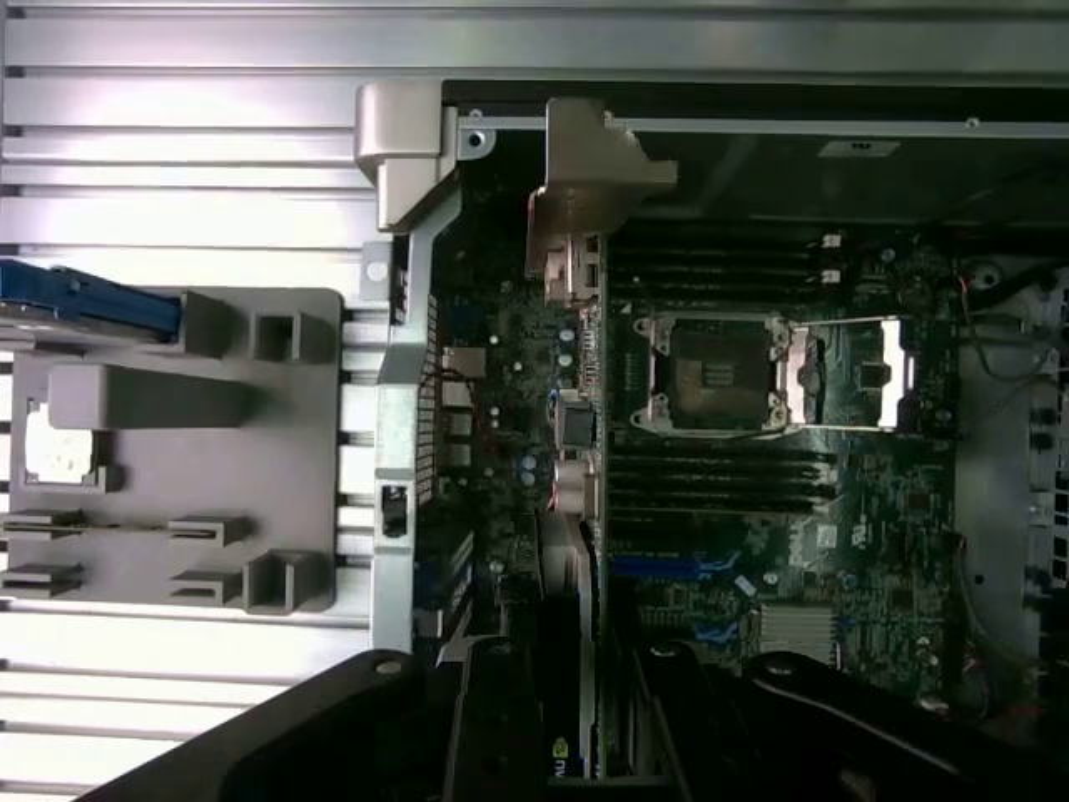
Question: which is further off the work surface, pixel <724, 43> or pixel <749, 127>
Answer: pixel <749, 127>

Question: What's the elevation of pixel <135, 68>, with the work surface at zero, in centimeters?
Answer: 0.0 centimetres

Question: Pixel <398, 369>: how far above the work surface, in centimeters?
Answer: 16.2 centimetres

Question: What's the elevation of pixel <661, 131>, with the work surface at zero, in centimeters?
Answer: 16.4 centimetres

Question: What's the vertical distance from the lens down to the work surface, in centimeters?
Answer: 41.7 centimetres

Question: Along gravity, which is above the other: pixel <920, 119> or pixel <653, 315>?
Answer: pixel <920, 119>

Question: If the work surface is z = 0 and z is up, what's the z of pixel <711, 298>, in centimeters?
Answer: 1.6 centimetres

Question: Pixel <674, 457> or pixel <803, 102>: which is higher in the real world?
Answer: pixel <803, 102>

